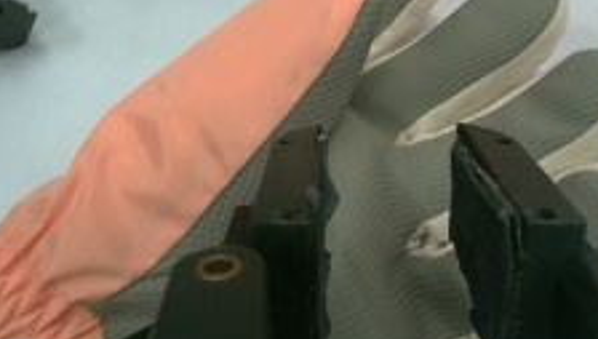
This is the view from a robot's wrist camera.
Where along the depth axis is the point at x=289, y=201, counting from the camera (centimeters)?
8.1 centimeters.
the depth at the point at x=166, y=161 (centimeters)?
Its depth is about 15.5 centimeters.
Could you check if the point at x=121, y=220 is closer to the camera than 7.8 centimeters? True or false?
False
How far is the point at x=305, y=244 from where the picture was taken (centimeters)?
7.6 centimeters from the camera.
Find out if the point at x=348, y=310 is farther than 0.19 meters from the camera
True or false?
False
